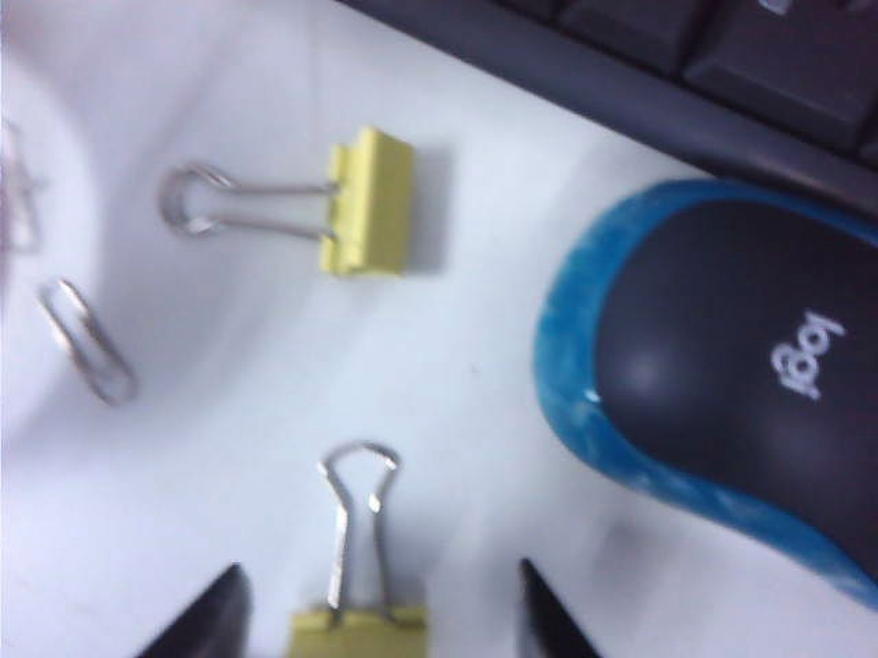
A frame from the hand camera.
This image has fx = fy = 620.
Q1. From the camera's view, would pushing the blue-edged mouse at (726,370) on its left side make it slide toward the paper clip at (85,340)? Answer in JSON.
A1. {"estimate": "no"}

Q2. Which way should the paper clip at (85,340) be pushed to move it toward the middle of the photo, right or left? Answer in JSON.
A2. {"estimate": "right"}

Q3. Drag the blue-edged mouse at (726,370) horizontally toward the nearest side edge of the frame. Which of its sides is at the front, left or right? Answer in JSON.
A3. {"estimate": "right"}

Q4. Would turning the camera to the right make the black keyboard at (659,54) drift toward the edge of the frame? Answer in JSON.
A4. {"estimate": "no"}

